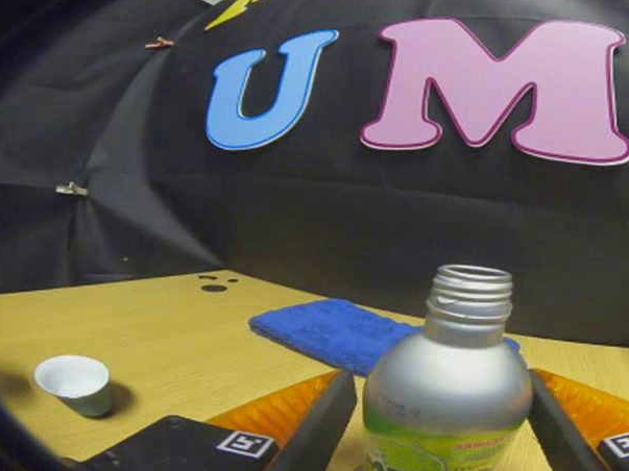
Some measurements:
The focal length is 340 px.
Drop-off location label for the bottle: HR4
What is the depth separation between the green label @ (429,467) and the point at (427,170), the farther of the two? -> 35.0 cm
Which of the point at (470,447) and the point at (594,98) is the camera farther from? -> the point at (594,98)
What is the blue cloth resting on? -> The blue cloth is resting on the wooden table.
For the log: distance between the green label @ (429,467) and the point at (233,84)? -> 72.0 cm
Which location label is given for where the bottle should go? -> The bottle should go to the location labelled HR4.
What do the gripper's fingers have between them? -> The gripper's fingers have a silver bottle with a green label between them.
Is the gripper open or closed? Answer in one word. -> Open
